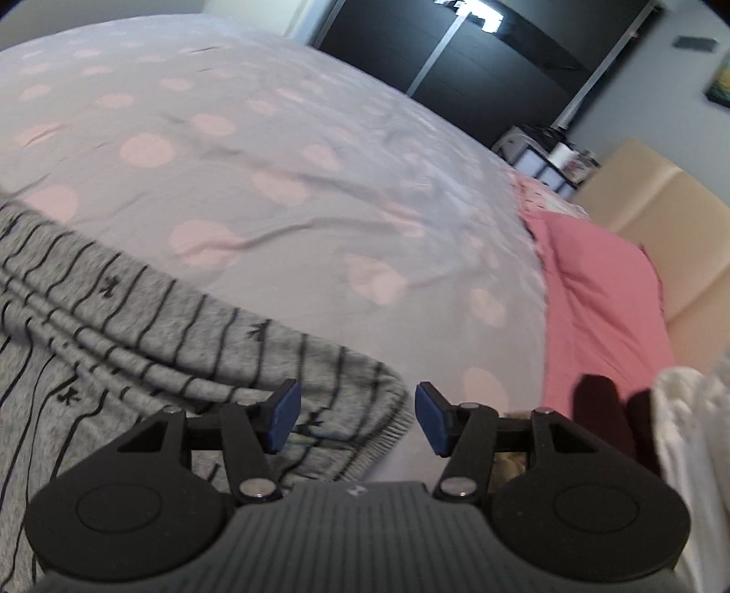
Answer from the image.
From the viewpoint of this photo, the spot at pixel x=244, y=140 is 16.6 inches away.
In the comparison between the spot at pixel x=545, y=195 and the spot at pixel x=197, y=159, the closer to the camera is the spot at pixel x=197, y=159.
For the spot at pixel x=349, y=43 versus the spot at pixel x=477, y=148, the deeper object is the spot at pixel x=349, y=43.
Comparing the spot at pixel x=164, y=214 with the spot at pixel x=585, y=123, the object at greater depth is the spot at pixel x=585, y=123.
The spot at pixel x=197, y=159 lies at a distance from the spot at pixel x=545, y=195 of about 38.5 inches.
